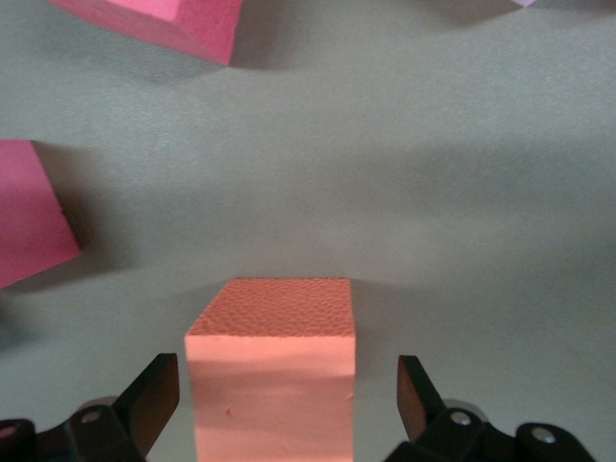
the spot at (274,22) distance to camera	0.16m.
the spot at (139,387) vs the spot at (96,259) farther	The spot at (96,259).
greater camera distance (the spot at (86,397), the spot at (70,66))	The spot at (86,397).
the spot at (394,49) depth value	0.16m.
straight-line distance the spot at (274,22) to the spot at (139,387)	0.15m.
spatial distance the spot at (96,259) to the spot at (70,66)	0.09m.
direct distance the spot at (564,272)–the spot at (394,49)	0.13m.
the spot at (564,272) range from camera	0.18m.
